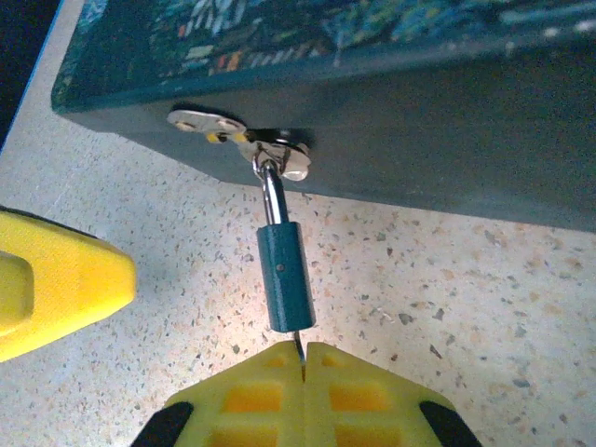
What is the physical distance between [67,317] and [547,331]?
145 millimetres

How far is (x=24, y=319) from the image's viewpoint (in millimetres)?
78

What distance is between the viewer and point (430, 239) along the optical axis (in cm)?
10.9

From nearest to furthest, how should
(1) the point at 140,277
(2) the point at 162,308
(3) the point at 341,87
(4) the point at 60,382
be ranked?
1. (3) the point at 341,87
2. (2) the point at 162,308
3. (1) the point at 140,277
4. (4) the point at 60,382

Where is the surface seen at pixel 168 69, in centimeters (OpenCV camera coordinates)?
(-2.9, -3.4, 7.9)

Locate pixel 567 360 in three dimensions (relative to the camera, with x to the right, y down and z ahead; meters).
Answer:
(0.061, 0.030, 0.082)

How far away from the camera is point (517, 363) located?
0.088 meters

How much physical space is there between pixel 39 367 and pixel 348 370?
26.9 centimetres

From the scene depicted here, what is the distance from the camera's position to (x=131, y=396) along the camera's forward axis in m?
0.178

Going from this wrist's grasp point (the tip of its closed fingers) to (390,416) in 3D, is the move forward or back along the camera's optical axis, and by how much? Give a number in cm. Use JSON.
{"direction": "back", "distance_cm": 3.3}

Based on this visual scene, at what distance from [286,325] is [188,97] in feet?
0.171

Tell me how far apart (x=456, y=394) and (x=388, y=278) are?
36 millimetres

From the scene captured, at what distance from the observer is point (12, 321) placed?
7.6cm

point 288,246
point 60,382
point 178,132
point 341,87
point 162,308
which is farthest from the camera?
point 60,382

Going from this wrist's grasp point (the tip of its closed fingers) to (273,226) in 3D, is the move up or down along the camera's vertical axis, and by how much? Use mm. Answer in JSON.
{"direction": "up", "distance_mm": 35}

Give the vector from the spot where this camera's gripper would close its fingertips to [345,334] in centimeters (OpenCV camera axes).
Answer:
(1.3, 0.0, 2.5)

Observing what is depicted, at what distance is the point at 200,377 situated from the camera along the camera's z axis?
0.152m

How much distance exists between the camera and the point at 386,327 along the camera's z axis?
0.110m

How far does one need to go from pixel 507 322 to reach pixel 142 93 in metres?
0.105

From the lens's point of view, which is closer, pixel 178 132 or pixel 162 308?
pixel 178 132

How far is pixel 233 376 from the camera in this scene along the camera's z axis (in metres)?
0.074

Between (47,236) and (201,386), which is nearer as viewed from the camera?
(201,386)

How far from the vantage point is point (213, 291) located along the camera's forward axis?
16.2 centimetres

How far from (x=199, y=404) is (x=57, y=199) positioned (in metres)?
0.326

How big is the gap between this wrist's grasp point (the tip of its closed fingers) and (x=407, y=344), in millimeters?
32

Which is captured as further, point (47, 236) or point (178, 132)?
point (47, 236)

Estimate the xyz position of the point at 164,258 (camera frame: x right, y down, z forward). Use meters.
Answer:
(-0.071, 0.016, 0.192)
